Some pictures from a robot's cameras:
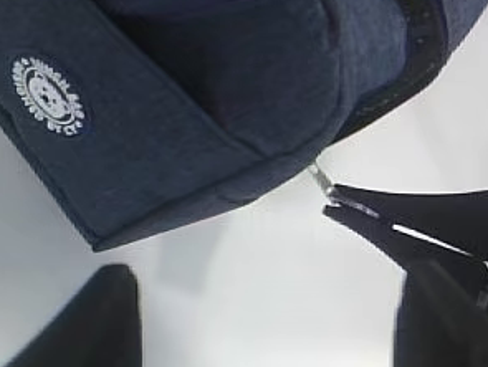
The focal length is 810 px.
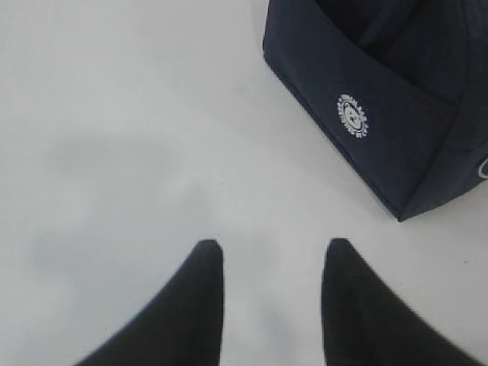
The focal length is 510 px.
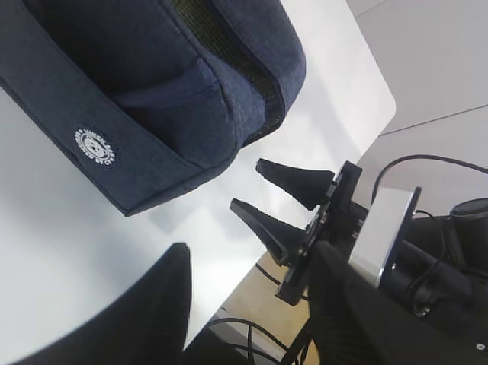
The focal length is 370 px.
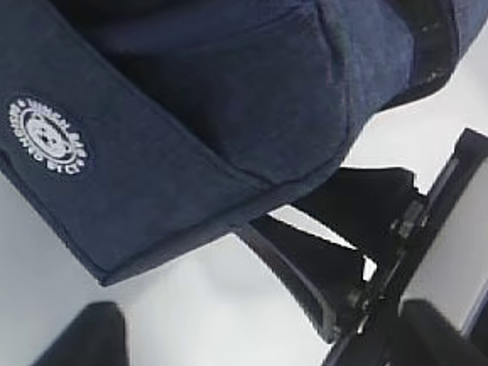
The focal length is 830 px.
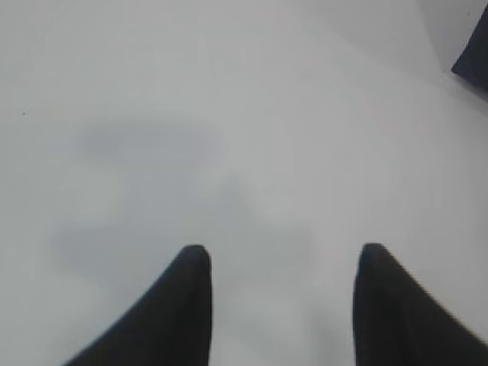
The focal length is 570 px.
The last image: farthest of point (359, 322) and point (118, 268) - Point (118, 268).
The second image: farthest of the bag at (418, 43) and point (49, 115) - Point (49, 115).
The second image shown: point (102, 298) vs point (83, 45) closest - Point (102, 298).
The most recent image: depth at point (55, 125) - 18 inches.
